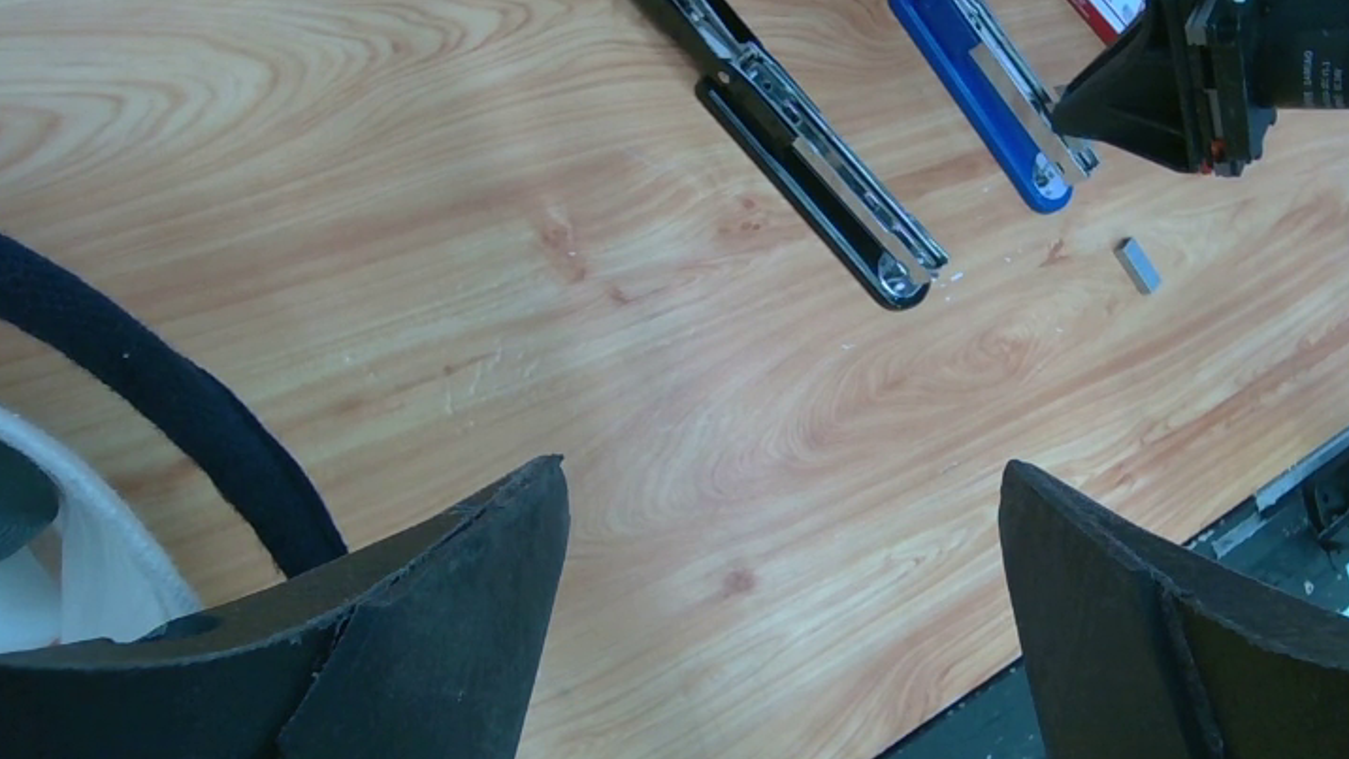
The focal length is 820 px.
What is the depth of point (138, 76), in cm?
28.2
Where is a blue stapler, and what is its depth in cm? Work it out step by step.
Position in the image: (1005, 98)
Edges: (941, 77), (1003, 32)
Size in the image = √((1003 − 941)² + (77 − 32)²) = 77 px
Actual size ≈ 3.8 cm
Distance from the camera = focal length × actual size / size in the image = 820 × 3.8 / 77 = 40.5 cm
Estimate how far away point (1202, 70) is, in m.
0.320
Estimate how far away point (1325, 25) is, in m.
0.292
